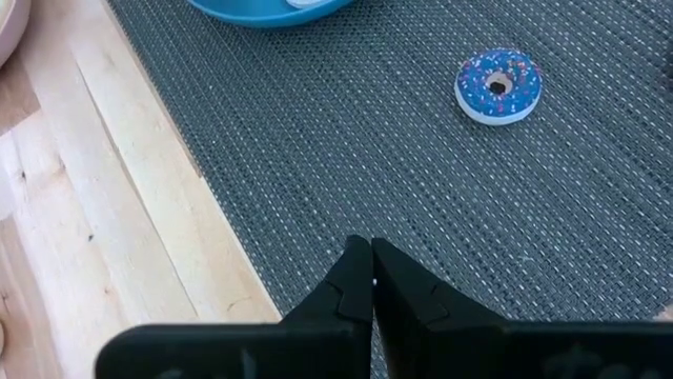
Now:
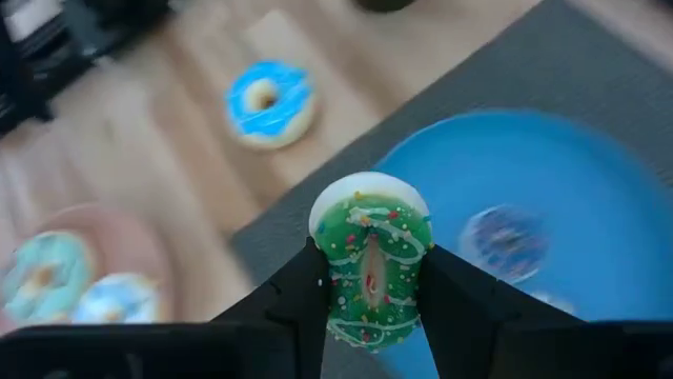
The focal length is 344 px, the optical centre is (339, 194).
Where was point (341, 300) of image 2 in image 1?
moved
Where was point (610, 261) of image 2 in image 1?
out of view
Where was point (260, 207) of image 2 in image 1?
out of view
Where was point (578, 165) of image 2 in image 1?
out of view
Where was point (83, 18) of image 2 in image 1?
out of view
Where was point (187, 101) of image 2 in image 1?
out of view
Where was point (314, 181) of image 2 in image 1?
out of view
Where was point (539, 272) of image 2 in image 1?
out of view
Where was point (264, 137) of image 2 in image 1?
out of view
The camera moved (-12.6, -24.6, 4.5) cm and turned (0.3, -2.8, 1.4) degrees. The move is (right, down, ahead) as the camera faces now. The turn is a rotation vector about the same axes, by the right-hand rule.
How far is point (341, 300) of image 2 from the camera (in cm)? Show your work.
Match in image 1: it moved, so can't triangulate
Estimated depth ≈ 9.6 cm
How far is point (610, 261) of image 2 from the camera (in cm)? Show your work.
Match in image 1: out of view, so can't triangulate
Estimated depth ≈ 21.1 cm
